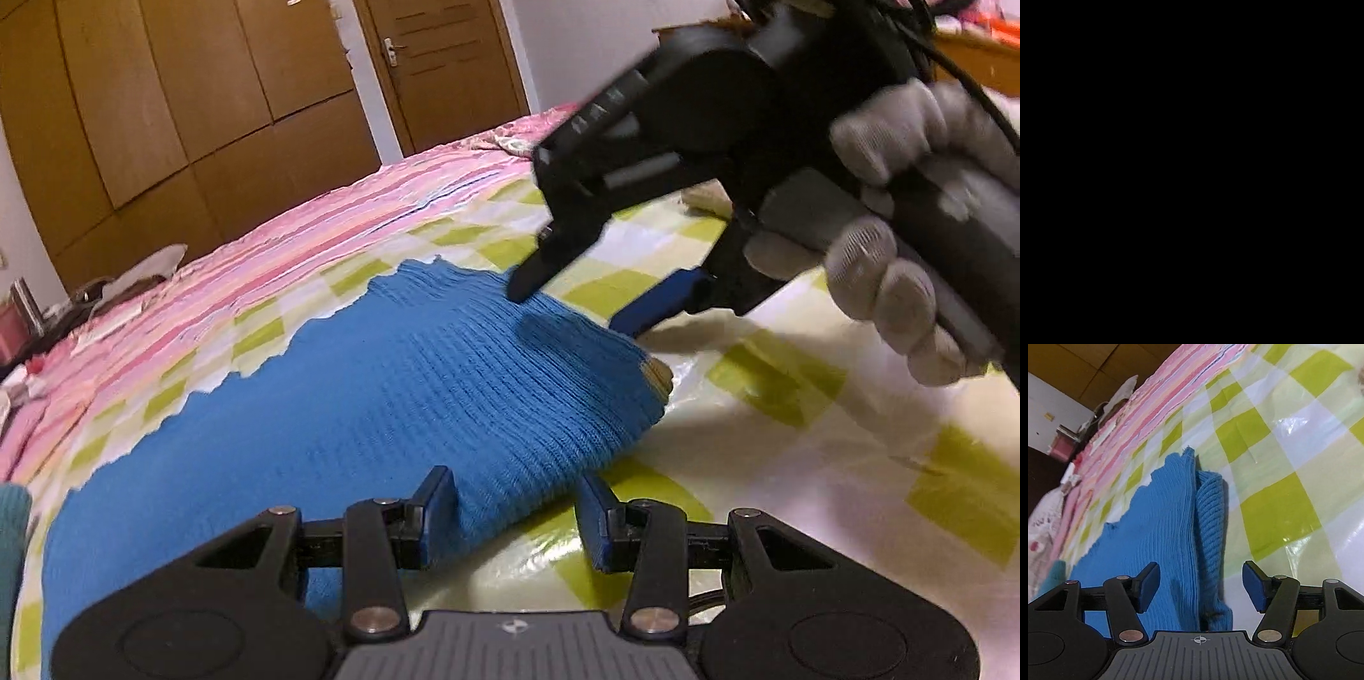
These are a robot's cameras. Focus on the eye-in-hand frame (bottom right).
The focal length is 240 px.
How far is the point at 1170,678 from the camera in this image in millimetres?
43

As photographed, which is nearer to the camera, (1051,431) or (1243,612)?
(1243,612)

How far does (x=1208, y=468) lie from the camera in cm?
25.5

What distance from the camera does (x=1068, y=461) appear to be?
4.612 feet

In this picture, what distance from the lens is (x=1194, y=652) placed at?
0.168 ft

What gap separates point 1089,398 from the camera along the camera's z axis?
1.97 meters

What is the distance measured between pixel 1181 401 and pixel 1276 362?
241 mm

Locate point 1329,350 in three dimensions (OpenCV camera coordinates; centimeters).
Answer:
(14.3, -17.4, 18.0)

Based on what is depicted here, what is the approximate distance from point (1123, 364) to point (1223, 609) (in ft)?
7.26

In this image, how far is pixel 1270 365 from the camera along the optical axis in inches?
10.20

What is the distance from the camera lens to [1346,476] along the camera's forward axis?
5.23 inches

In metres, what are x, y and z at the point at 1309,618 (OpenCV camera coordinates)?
(0.058, 0.055, 0.103)

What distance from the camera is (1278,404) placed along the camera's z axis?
0.21 metres

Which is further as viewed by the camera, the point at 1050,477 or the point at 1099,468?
the point at 1050,477

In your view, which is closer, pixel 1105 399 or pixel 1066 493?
pixel 1066 493

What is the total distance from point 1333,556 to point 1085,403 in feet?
8.18

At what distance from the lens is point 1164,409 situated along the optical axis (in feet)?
1.66

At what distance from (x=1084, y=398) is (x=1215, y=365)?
6.859ft

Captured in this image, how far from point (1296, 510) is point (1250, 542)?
0.138 ft

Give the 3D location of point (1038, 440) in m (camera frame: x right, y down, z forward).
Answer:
(-1.218, -0.545, 1.466)

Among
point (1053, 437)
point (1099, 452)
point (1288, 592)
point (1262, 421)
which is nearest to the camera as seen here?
point (1288, 592)

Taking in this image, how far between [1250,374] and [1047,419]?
197.3 centimetres

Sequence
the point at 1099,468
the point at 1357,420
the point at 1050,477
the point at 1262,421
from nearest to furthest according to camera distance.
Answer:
1. the point at 1357,420
2. the point at 1262,421
3. the point at 1099,468
4. the point at 1050,477
